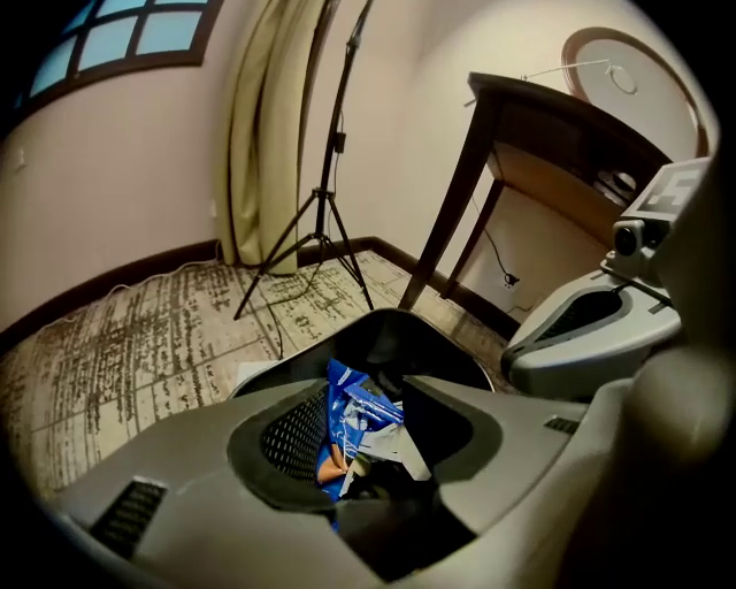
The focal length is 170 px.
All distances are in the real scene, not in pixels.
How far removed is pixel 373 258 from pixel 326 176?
2.276 ft

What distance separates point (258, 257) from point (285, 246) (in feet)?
0.528

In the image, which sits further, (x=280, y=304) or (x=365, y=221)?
(x=365, y=221)

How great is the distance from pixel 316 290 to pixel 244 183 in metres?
0.514

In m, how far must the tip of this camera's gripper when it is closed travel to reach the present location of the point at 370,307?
0.465

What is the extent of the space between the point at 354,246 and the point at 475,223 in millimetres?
682

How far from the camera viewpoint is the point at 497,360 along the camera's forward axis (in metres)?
0.594

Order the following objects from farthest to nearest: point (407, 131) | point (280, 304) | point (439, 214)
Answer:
1. point (407, 131)
2. point (280, 304)
3. point (439, 214)

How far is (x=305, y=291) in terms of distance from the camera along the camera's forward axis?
691 millimetres

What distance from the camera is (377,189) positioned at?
0.941 m

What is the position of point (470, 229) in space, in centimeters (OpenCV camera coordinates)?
(49.8, -28.8, 71.7)

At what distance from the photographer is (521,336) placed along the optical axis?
0.282ft

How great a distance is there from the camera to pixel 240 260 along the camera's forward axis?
2.356 ft

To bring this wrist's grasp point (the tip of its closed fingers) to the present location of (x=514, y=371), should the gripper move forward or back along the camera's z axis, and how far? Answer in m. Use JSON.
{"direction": "back", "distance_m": 0.039}

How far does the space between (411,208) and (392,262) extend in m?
0.345

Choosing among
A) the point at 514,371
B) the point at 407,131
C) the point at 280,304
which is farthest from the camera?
the point at 407,131

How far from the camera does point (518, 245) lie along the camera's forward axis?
1.900 ft

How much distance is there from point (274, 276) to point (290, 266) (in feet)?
0.297

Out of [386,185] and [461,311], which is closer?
[461,311]

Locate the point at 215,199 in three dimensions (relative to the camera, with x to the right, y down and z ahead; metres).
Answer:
(-0.612, -0.376, 0.534)

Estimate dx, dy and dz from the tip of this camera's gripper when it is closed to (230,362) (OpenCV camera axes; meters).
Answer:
(-0.377, 0.146, 0.279)

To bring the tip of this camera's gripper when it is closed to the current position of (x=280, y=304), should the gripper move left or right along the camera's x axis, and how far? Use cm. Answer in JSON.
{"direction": "left", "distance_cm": 32.1}

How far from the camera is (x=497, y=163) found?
1.051 feet

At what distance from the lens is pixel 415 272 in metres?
0.417

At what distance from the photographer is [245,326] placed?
0.494 m

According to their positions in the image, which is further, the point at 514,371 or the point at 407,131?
the point at 407,131

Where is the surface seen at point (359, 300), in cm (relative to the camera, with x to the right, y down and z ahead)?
(-2.2, 4.2, 72.2)
